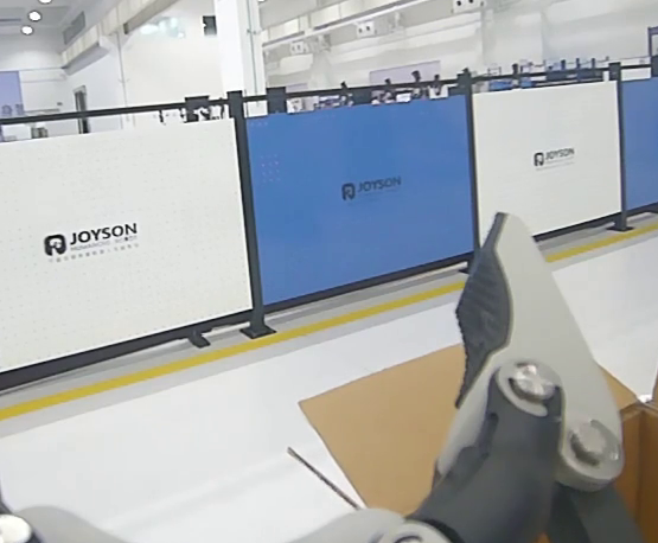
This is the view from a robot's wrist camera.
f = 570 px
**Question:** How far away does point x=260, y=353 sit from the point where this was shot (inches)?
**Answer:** 101.1in

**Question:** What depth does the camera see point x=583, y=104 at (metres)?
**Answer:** 3.708m

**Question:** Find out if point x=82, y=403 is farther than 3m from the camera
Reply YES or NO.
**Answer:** NO

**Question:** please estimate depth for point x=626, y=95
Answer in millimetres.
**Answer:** 3918mm

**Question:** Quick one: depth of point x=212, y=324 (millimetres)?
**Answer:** 2689mm

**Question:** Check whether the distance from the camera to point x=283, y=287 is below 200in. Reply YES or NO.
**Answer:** YES

